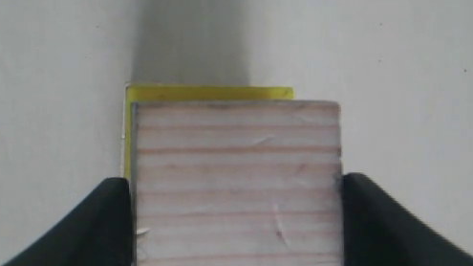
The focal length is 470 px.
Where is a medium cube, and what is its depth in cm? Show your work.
Location: (238, 199)
Endpoints: (135, 215), (341, 210)
Size in pixels = √((341 − 135)² + (215 − 210)²) = 206 px
Real size ≈ 4.8 cm
Distance = focal length × real size ÷ size in pixels = 470 × 4.8 ÷ 206 = 11.0 cm
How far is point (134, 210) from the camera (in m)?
0.10
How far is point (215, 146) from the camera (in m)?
0.11
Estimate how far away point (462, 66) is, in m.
0.34
